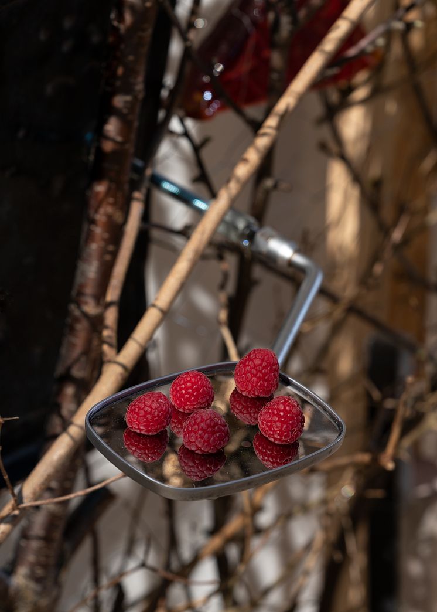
Which has the larger depth value, the red raspberry near (205, 431) or the spot at (33, 1)?
=> the spot at (33, 1)
Checking: how far is the spot at (47, 470) from my camera right now (millimetres)? A rough figure will do.
=> 549 millimeters
Find the depth of the spot at (72, 4). (in millimetres) A rough figure will do.
=> 634 millimeters
Guess how far the spot at (37, 163) is from the lens. (in millimetres) A rough figure will do.
=> 649 millimeters
Estimate how far the spot at (72, 4) lies from the red raspberry near (205, 431) in the physical scene. (in millimetres) A rough figure will do.
=> 326 millimeters
